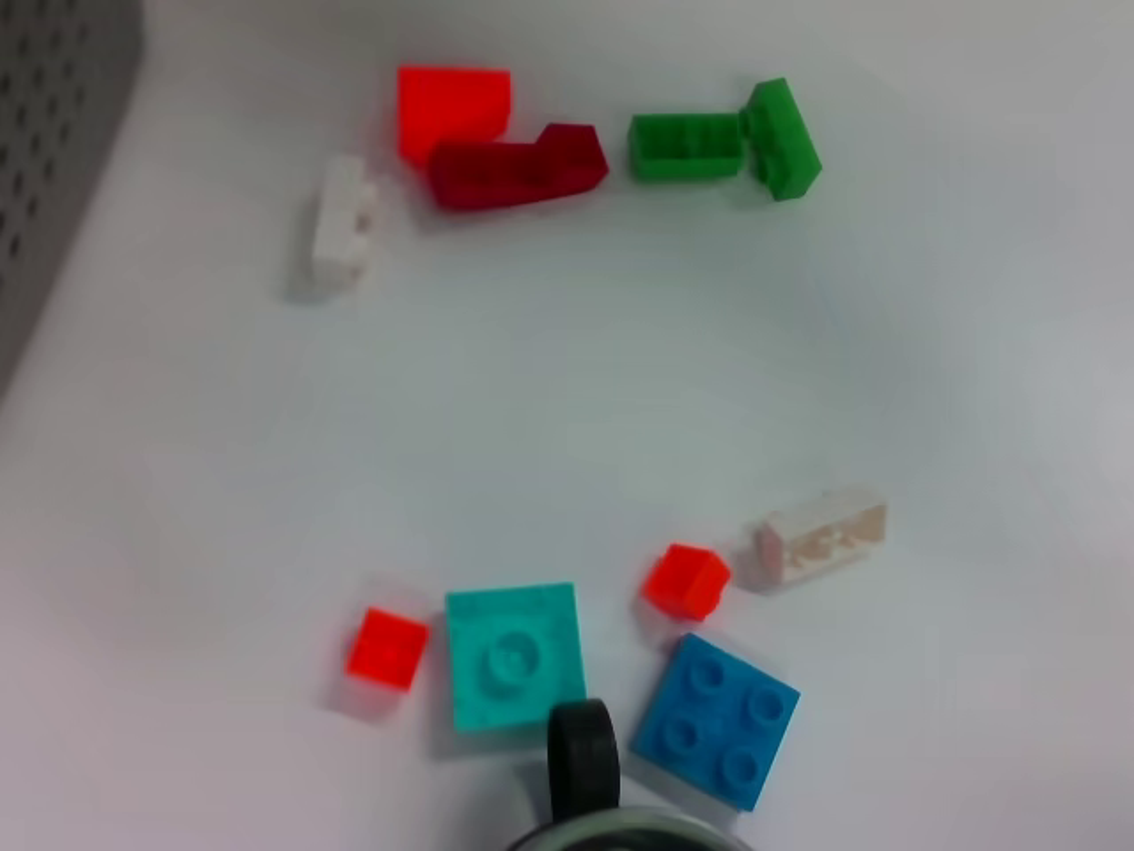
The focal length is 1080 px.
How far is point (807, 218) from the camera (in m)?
0.316
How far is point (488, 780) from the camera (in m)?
0.253
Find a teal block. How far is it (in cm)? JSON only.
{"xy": [514, 637], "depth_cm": 25.5}
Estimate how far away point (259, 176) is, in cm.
29.4
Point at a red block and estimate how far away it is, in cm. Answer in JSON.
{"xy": [686, 580], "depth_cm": 26.5}
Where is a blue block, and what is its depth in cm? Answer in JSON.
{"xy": [714, 726], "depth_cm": 25.7}
